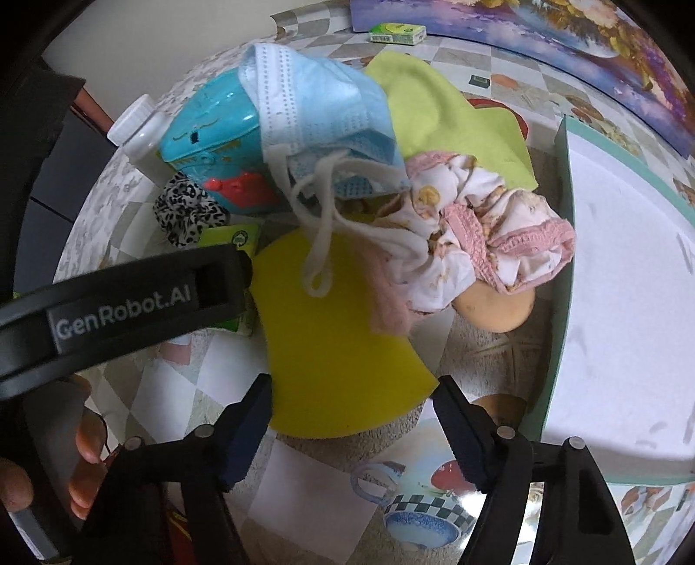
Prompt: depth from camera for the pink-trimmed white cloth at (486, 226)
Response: 3.6 inches

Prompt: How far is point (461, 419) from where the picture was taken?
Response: 3.2 inches

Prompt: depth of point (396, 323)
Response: 3.8 inches

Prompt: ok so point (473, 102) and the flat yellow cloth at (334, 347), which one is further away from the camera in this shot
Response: point (473, 102)

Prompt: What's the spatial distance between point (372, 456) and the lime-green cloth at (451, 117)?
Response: 7.1 inches

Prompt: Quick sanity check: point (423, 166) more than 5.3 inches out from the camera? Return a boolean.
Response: false

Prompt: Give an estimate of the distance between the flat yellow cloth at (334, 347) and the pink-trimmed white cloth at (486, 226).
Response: 3.1 inches

